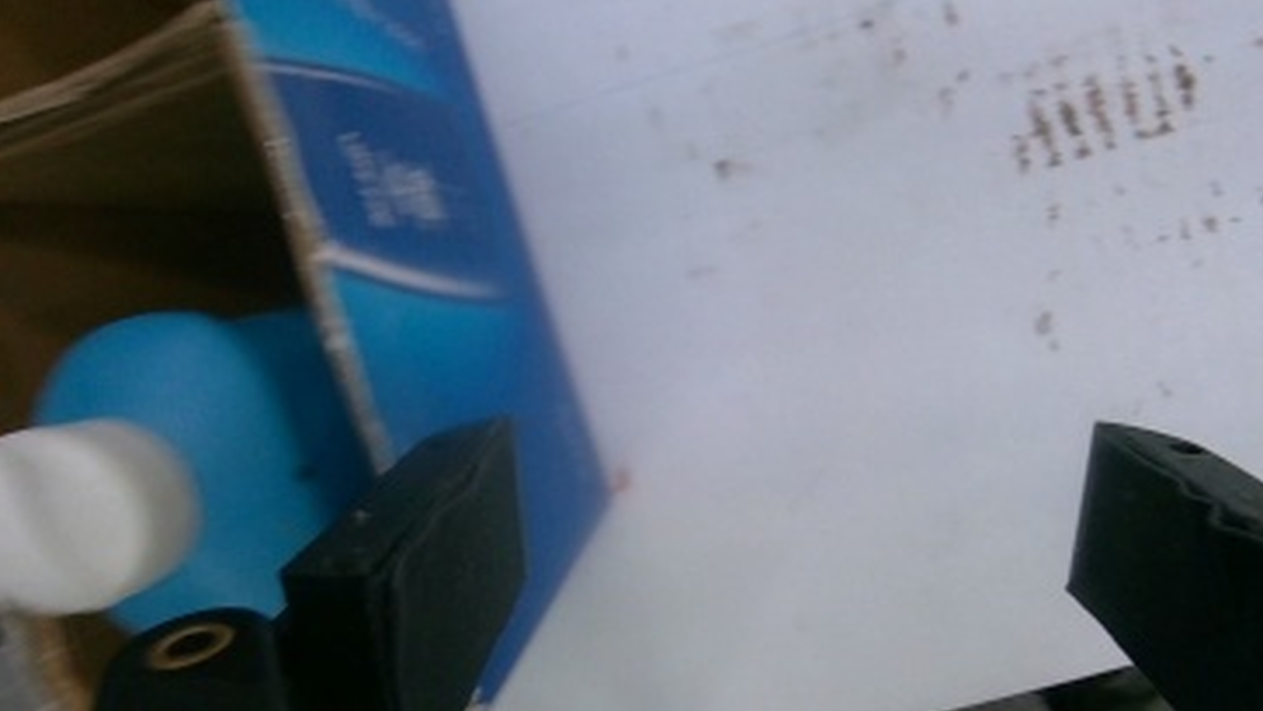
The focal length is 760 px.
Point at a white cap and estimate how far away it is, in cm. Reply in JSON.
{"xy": [91, 487], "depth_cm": 12.5}
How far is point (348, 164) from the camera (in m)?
0.166
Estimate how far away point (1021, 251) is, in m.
0.301
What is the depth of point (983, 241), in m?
0.301
